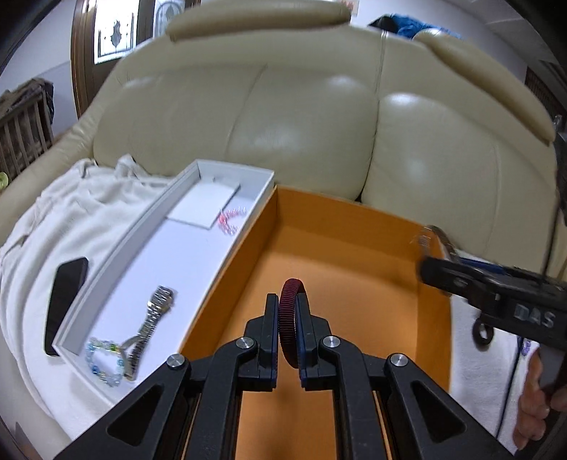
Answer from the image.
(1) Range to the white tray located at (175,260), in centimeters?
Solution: 23.6
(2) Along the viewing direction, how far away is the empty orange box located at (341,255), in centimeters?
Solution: 25.6
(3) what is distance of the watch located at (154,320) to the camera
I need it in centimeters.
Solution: 17.7
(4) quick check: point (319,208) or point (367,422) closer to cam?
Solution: point (367,422)
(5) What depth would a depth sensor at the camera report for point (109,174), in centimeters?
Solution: 37.4
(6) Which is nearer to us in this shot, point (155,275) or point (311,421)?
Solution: point (311,421)
